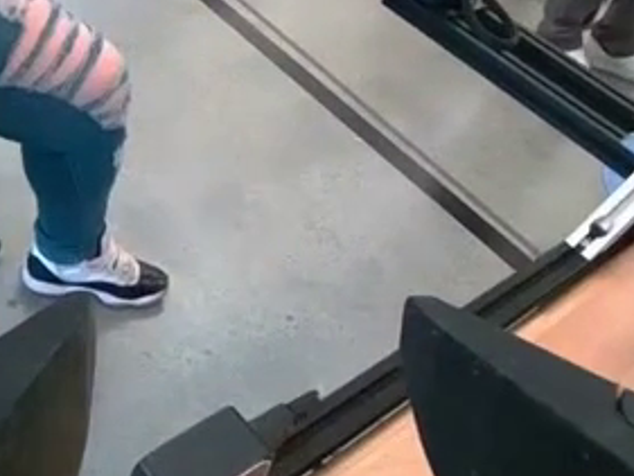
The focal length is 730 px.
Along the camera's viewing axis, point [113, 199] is 1.57 meters out.
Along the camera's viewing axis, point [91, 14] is 2.05 meters out.
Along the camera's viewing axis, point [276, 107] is 1.98 meters out.
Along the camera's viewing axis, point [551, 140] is 2.24 meters out.
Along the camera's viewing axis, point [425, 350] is 0.10 meters out.
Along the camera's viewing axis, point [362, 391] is 0.37 meters out.
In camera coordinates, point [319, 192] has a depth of 1.78 meters.
